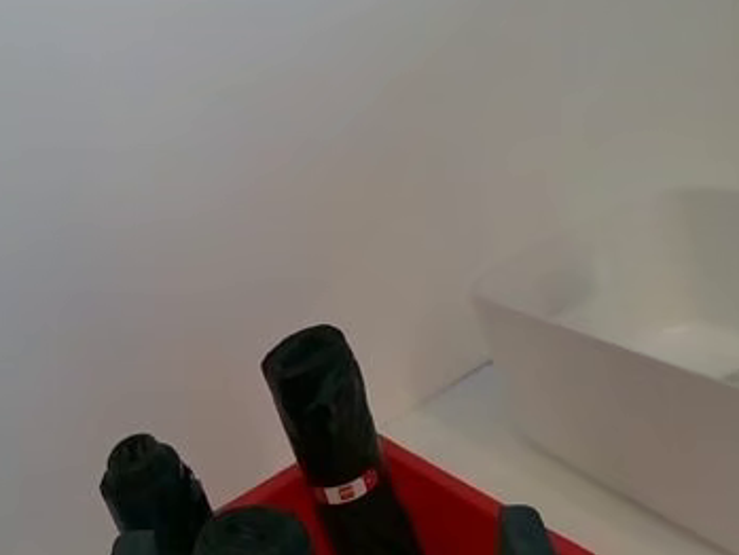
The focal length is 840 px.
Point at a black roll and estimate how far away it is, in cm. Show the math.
Position in the image: (312, 369)
Opposite edges: (310, 484), (381, 457)
Size in pixels = sqrt((381 - 310)^2 + (484 - 457)^2) = 76 px
Physical size: about 3.8 cm
Depth = focal length * physical size / size in pixels = 840 * 3.8 / 76 = 42.0 cm
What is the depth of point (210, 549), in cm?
27.3
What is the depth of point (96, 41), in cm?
47.4
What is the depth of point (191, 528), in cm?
35.6
